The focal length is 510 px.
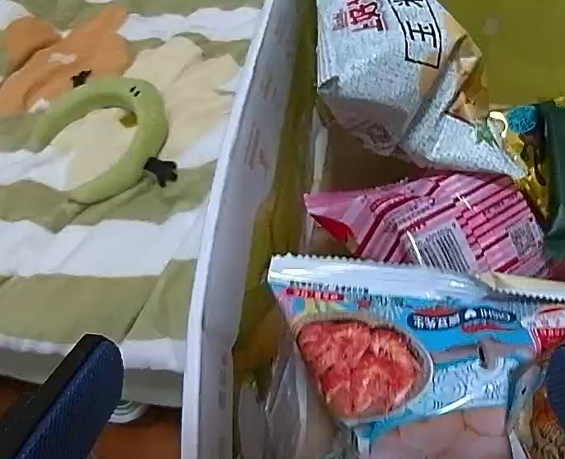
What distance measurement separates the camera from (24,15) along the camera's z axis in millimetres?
668

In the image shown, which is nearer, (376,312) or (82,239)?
(376,312)

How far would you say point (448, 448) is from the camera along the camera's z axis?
13.2 centimetres

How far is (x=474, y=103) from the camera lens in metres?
0.218

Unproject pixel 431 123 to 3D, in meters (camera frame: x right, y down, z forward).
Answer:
(0.066, -0.047, 0.215)

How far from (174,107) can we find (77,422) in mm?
543

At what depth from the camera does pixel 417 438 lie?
0.439 feet

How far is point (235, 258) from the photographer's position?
0.169 metres

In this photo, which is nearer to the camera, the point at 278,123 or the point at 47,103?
the point at 278,123

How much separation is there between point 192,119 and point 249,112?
41.0cm

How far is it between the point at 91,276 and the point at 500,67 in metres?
0.412

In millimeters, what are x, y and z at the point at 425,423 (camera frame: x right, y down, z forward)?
(40, 57, 134)

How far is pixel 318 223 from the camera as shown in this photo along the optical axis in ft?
0.808

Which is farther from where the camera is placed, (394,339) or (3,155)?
(3,155)

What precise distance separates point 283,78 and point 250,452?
6.18 inches

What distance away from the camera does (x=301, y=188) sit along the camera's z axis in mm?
245

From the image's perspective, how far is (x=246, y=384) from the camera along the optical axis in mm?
170

